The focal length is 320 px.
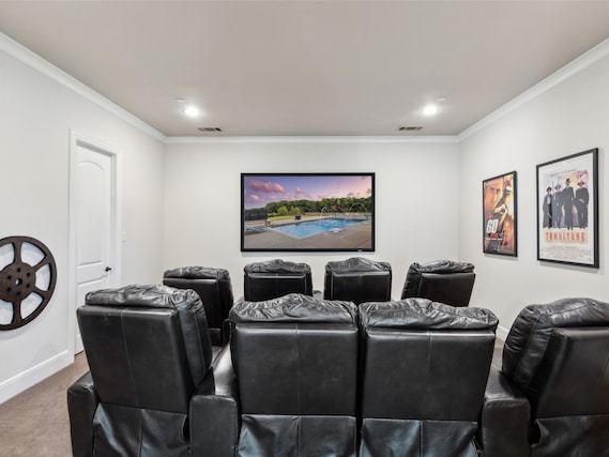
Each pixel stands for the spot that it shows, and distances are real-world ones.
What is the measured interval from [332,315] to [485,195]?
3.93 metres

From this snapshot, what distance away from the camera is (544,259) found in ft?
11.0

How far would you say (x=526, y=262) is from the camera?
12.1ft

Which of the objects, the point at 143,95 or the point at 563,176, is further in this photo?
the point at 143,95

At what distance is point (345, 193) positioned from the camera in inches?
211

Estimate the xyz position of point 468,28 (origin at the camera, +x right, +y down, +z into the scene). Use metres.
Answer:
(1.23, -1.51, 2.43)

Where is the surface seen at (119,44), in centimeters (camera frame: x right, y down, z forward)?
(-152, -151, 266)

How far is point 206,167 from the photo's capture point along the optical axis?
5.42 m

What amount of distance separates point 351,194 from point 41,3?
418 cm

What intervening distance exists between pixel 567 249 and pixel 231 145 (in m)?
4.67

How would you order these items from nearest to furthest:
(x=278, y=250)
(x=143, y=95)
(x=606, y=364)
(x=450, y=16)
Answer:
(x=606, y=364) → (x=450, y=16) → (x=143, y=95) → (x=278, y=250)

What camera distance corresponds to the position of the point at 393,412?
1547 mm

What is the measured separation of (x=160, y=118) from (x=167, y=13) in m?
2.38

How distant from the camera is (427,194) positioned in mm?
5353

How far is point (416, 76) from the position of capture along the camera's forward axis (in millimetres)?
3188

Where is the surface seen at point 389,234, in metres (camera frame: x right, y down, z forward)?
(1.41, 0.11, 5.37)

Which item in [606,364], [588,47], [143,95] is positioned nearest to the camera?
[606,364]

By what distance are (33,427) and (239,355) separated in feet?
6.58

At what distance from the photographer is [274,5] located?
2195 millimetres

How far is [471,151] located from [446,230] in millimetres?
1294

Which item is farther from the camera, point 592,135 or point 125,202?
point 125,202

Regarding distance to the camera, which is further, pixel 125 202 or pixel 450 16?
pixel 125 202

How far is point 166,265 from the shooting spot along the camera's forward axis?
5.39 meters
